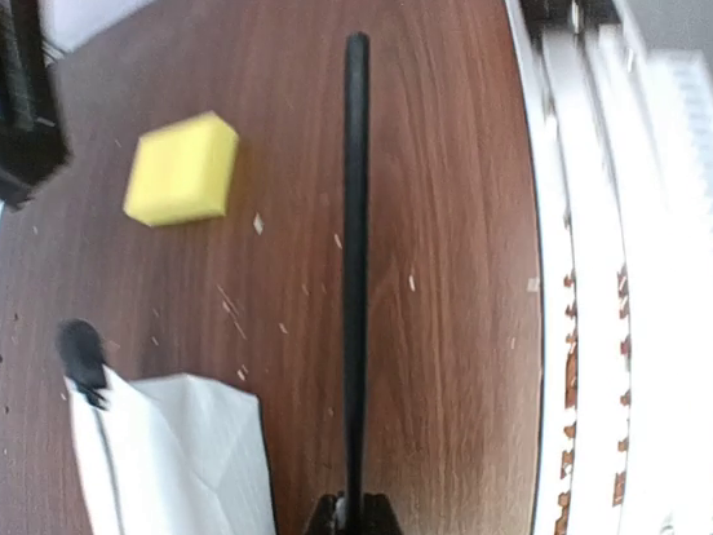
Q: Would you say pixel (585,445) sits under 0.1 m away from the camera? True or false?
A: False
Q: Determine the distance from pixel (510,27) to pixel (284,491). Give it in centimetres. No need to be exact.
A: 34 cm
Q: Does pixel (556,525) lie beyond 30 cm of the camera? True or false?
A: False
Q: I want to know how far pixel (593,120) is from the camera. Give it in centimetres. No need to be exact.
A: 23 cm
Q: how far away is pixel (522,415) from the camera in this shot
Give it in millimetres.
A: 206 mm
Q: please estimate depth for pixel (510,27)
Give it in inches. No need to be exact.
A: 10 in
